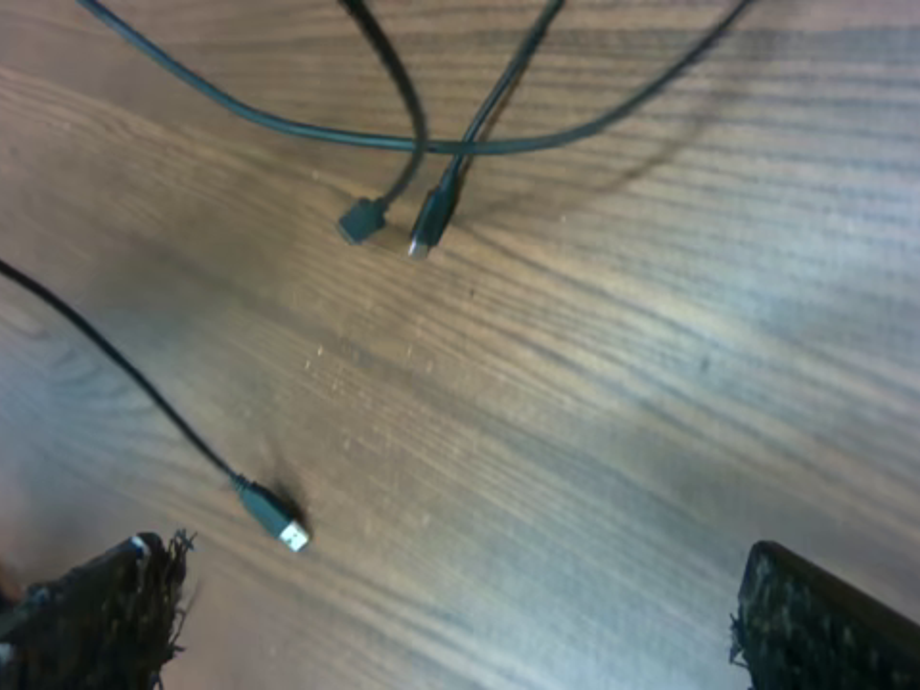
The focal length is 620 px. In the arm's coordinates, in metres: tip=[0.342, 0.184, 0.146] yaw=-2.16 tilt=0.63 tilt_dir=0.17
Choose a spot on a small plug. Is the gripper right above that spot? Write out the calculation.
Small plug: pixel (361, 223)
Going straight down, the gripper lands at: (658, 440)
Error right in the picture ~ -0.140 m
Error up in the picture ~ 0.096 m
Picture right, in the arm's axes = (cos(yaw), sin(yaw)) = (cos(-2.16), sin(-2.16)) = (-0.556, -0.831)
Picture up, in the arm's axes = (-sin(yaw), cos(yaw)) = (0.831, -0.556)
Move = error right * picture right + error up * picture up = -0.140 * (-0.556, -0.831) + 0.096 * (0.831, -0.556) = (0.158, 0.063) m
New position = tip + move = (0.342, 0.184) + (0.158, 0.063) = (0.500, 0.247) m
Length of the move = sqrt(0.158**2 + 0.063**2) = 0.170 m
Lined up (within 0.02 m)? 0.170 >= 0.02, so no
